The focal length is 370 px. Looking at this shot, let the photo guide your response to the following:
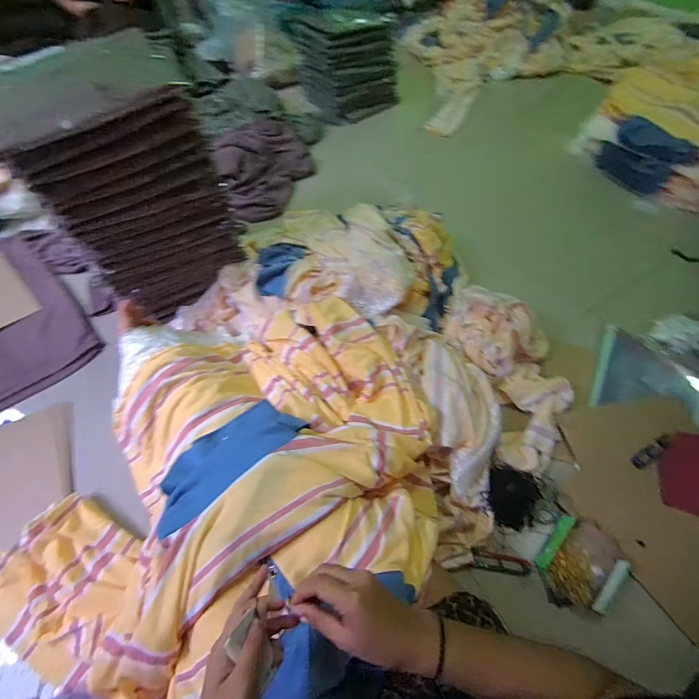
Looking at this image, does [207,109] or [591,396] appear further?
[207,109]

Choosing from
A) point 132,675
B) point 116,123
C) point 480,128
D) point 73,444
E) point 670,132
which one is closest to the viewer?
point 132,675

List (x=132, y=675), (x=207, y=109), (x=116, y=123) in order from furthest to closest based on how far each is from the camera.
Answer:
(x=207, y=109), (x=116, y=123), (x=132, y=675)

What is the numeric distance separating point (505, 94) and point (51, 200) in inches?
70.67

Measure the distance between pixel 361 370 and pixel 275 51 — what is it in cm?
150.3

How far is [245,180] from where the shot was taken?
42.30 inches

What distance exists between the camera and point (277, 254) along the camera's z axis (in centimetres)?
80.2

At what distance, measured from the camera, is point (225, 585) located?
1.435 ft

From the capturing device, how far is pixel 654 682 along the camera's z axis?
1.628 feet

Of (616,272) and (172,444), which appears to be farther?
(616,272)

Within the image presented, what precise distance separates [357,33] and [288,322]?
121.2 centimetres

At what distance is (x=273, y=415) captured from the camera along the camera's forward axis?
1.822 feet

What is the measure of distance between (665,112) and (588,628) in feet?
4.345

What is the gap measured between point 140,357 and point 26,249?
0.675 metres

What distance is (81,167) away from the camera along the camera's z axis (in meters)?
0.543

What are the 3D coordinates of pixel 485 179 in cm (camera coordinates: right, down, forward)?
(68.1, -85.1, 183.6)

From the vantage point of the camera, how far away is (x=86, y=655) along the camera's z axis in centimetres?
50.6

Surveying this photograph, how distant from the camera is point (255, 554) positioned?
17.34 inches

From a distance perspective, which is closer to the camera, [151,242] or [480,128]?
[151,242]

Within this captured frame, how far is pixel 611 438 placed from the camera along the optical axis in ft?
2.291

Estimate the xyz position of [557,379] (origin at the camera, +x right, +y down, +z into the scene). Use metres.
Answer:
(0.407, 0.059, 0.718)

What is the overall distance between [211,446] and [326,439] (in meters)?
0.165

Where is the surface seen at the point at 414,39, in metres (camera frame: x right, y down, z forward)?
(0.288, -1.370, 1.624)
